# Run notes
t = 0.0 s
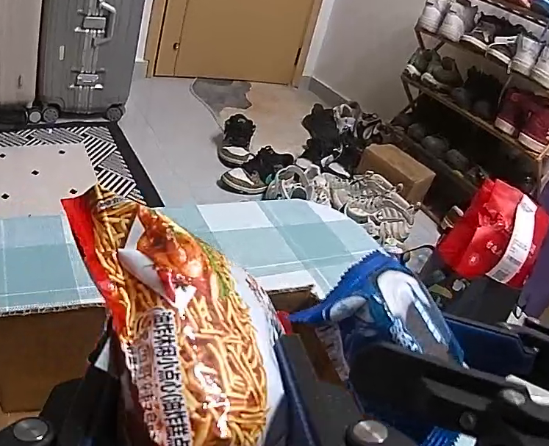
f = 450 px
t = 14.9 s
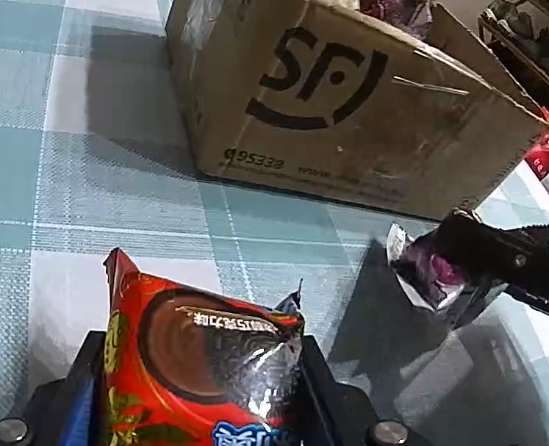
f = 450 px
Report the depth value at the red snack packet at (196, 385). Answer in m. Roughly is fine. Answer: 0.1 meters or so.
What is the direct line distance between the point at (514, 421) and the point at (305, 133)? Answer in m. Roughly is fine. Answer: About 0.2 meters, straight-line.
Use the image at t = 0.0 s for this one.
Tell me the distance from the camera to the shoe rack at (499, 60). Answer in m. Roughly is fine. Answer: 1.6 meters or so.
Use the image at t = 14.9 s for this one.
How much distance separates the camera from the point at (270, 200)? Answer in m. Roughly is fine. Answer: Somewhere near 0.3 meters.
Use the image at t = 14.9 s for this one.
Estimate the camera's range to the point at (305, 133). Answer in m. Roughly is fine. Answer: The depth is 0.2 meters.
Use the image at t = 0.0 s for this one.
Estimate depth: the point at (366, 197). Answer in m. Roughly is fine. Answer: Close to 1.7 meters.
